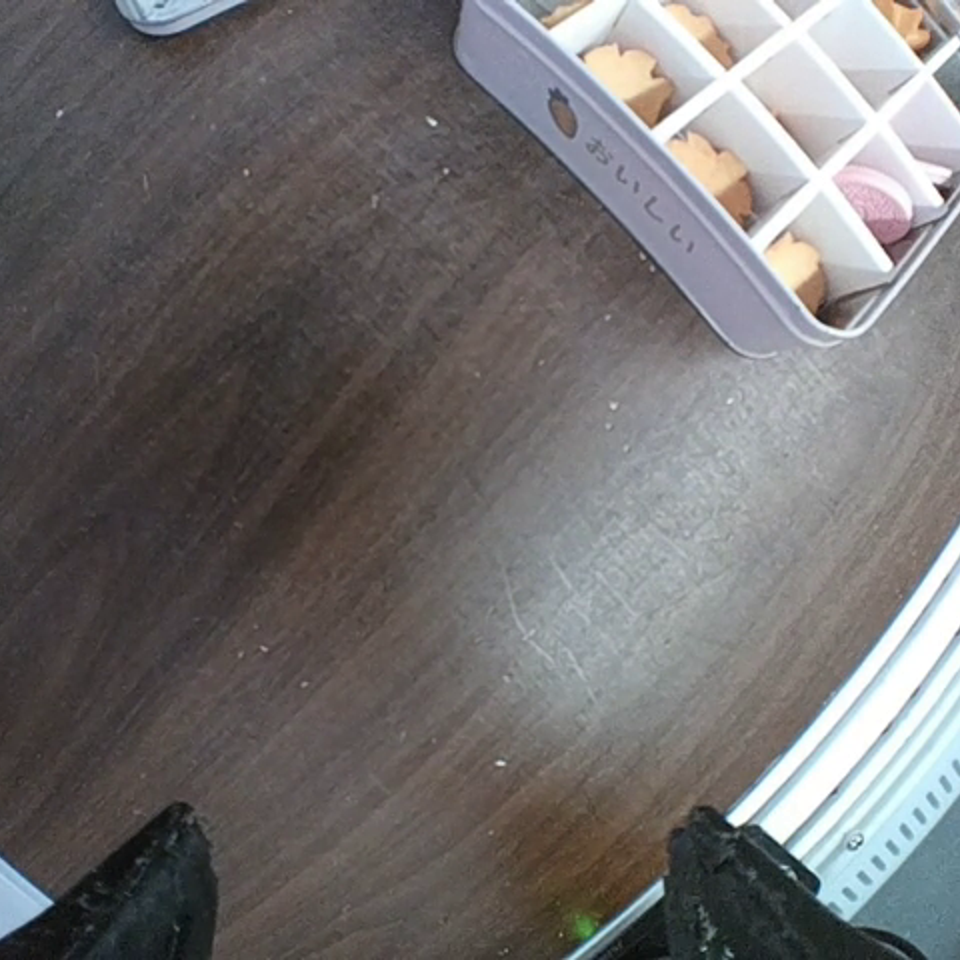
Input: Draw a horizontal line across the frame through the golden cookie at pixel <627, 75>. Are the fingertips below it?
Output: Yes.
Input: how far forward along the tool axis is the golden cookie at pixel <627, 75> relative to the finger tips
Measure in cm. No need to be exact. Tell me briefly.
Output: Approx. 18 cm.
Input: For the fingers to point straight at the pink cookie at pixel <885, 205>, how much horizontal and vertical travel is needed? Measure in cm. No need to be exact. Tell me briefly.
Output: You'd go 17 cm right and 11 cm up.
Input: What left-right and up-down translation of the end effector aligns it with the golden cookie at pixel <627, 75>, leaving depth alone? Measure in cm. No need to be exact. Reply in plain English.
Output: 6 cm right and 14 cm up to line up with the golden cookie at pixel <627, 75>.
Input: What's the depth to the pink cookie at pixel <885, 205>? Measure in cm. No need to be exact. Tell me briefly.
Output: Depth: 20 cm.
